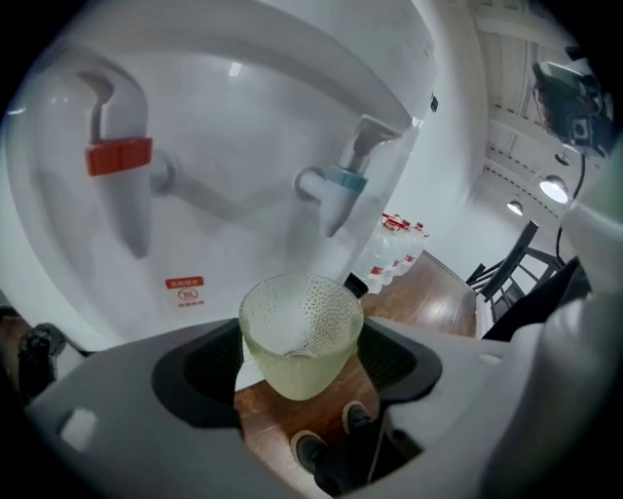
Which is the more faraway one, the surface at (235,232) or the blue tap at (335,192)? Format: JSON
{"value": "surface at (235,232)"}

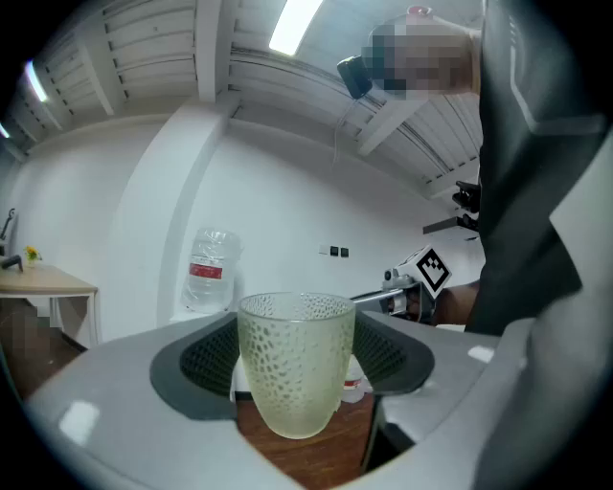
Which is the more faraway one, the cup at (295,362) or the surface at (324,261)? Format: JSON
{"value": "surface at (324,261)"}

